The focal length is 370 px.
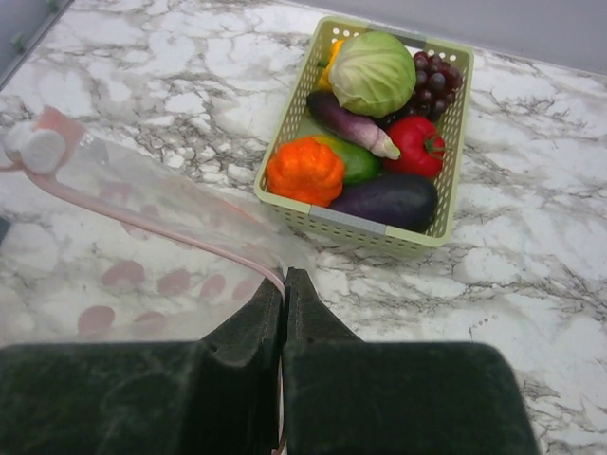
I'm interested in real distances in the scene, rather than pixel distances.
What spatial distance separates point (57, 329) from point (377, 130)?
43.1cm

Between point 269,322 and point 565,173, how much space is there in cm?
56.8

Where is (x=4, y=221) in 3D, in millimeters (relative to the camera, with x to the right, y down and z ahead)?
(-370, -11, 449)

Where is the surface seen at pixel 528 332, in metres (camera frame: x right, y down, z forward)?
(0.256, 0.118, 0.424)

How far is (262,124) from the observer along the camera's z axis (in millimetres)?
527

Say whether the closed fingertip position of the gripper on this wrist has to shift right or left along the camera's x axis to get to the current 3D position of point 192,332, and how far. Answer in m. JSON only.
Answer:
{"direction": "left", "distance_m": 0.120}

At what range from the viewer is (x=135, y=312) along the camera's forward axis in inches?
16.21

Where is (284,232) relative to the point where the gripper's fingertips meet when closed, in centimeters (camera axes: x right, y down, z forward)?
(-2.2, -1.6, 31.4)

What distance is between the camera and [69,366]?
3.3cm

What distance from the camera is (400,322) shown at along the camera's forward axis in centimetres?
42.5

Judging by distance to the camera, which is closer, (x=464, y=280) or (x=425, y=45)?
(x=464, y=280)

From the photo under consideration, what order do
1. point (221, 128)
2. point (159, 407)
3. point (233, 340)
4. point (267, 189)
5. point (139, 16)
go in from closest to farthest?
point (159, 407), point (233, 340), point (267, 189), point (221, 128), point (139, 16)

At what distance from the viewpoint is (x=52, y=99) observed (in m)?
0.534

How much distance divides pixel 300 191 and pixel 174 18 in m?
0.431

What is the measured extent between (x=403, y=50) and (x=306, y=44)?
23.3 centimetres

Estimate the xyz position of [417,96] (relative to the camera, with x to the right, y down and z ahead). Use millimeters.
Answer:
(142, -172, 474)

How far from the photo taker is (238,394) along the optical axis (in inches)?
1.90

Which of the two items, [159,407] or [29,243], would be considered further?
[29,243]

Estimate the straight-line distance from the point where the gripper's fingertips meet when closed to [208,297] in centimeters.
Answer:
29.3

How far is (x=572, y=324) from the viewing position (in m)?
0.429

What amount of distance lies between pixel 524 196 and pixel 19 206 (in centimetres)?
65.9

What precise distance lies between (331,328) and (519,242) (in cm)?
46.4

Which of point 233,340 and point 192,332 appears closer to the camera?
point 233,340

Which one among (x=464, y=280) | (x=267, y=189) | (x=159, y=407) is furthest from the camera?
(x=464, y=280)

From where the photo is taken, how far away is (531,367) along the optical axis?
409 millimetres

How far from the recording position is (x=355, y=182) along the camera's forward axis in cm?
44.6

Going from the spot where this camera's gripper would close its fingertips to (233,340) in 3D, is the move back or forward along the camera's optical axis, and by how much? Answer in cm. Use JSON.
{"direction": "back", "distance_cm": 6.9}
